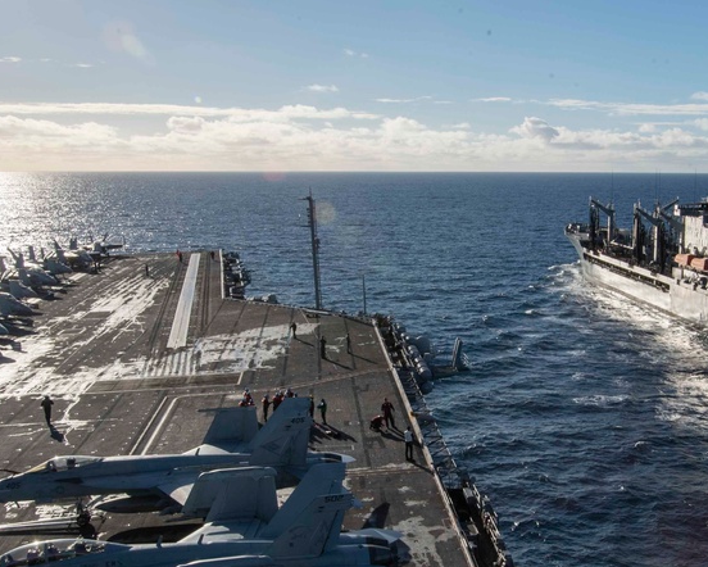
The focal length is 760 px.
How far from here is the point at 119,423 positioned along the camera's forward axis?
4758cm

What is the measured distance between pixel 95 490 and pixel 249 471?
8.43 metres

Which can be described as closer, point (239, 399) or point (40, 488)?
point (40, 488)

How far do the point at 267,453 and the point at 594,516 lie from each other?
67.1 feet

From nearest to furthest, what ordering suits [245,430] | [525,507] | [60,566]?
[60,566] → [245,430] → [525,507]

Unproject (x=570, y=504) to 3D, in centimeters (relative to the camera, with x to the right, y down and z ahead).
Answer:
(1276, 1317, 4436)

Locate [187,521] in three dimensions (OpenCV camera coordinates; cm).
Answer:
(-744, 1070, 3316)

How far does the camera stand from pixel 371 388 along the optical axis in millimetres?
52369

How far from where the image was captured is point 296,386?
176ft

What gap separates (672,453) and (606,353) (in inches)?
1063

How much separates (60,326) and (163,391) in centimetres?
2934

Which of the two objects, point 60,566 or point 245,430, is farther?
point 245,430

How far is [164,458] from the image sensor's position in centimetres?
3353

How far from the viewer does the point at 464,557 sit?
29730 millimetres

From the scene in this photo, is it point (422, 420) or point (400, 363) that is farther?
point (400, 363)

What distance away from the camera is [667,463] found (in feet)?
163

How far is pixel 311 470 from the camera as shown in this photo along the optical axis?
82.8 feet

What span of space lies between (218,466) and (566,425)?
32.7 meters

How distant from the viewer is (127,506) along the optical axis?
1287 inches

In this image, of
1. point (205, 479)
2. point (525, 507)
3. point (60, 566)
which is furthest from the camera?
point (525, 507)

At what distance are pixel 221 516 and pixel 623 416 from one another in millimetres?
39768

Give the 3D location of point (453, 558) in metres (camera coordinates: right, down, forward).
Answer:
(3.96, 11.05, 29.78)

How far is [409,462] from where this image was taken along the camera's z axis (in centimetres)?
3947
